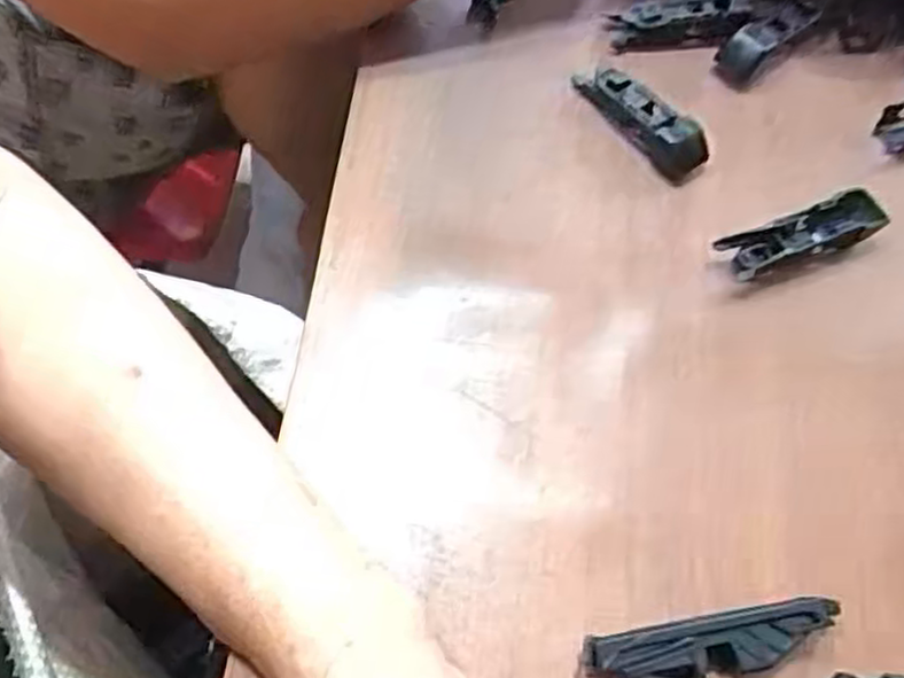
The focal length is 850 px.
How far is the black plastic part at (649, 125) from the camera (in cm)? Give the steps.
Edges: (597, 68), (698, 169)
Physical span ≈ 6.2 cm
Span in the image = sqrt((698 - 597)^2 + (169 - 68)^2) = 143 px
Depth = focal length * physical span / span in the image = 850 * 6.2 / 143 = 36.9 cm
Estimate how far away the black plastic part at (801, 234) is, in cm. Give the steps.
Edges: (730, 265), (880, 206)
Physical span ≈ 6.4 cm
Span in the image = sqrt((880 - 730)^2 + (265 - 206)^2) = 161 px
Depth = focal length * physical span / span in the image = 850 * 6.4 / 161 = 33.8 cm
